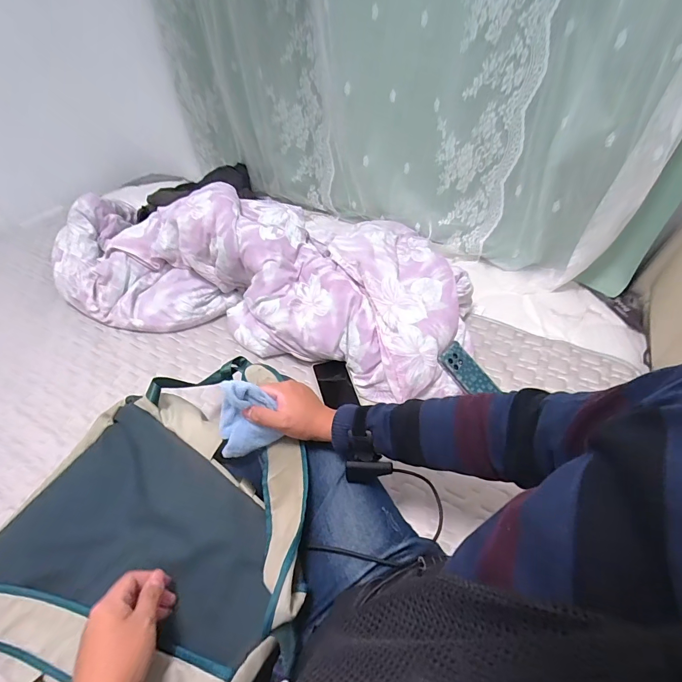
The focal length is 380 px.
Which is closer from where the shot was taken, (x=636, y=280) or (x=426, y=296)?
(x=426, y=296)

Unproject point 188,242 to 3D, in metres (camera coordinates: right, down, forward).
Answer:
(-0.363, -0.234, 0.897)

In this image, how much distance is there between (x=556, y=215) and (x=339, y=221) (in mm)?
737

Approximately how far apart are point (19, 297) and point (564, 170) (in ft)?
5.148

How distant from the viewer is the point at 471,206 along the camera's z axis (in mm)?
1144

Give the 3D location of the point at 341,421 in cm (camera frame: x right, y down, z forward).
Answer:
(0.1, 11.9, 55.1)

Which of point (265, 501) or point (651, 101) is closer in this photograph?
point (265, 501)

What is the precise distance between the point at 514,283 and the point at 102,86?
181.3 centimetres

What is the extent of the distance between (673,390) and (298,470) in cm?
43.7

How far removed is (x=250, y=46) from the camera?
119.1 centimetres

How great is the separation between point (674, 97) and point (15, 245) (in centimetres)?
191.4

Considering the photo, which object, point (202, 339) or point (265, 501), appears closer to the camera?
point (265, 501)

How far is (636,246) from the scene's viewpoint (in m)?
1.007

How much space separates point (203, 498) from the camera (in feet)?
1.749

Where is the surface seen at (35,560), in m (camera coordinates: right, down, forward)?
(-0.430, 0.309, 0.521)

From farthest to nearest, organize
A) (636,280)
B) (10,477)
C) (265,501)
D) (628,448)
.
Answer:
1. (636,280)
2. (10,477)
3. (265,501)
4. (628,448)

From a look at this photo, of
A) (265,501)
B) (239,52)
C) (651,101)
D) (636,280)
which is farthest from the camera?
(239,52)

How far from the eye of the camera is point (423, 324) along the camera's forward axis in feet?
2.548

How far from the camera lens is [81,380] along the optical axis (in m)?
0.876

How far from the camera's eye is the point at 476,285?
111.0 cm

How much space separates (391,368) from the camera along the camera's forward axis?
0.765 meters

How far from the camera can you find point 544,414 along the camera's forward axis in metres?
0.376

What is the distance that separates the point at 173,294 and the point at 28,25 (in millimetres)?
1347
